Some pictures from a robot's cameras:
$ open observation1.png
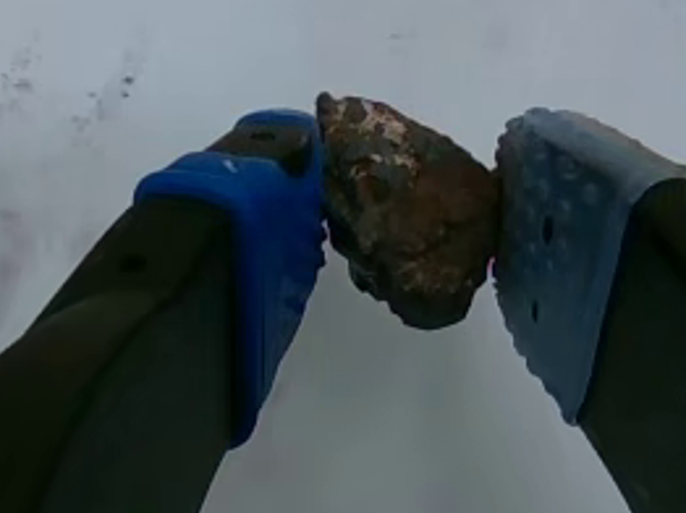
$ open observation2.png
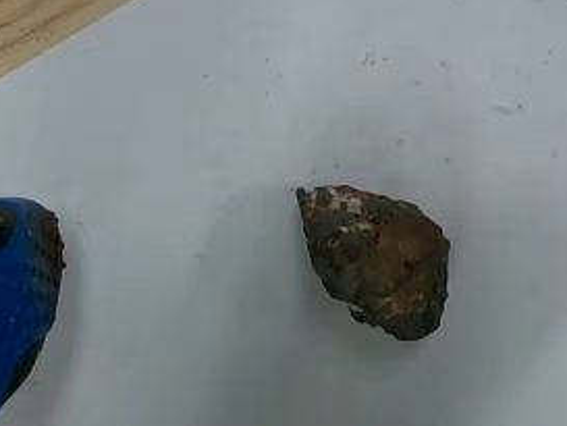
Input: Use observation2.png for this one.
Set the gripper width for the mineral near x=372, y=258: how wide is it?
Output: The mineral near x=372, y=258: about 2.0 cm.
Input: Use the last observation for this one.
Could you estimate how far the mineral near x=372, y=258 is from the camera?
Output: Maybe 10.8 cm.
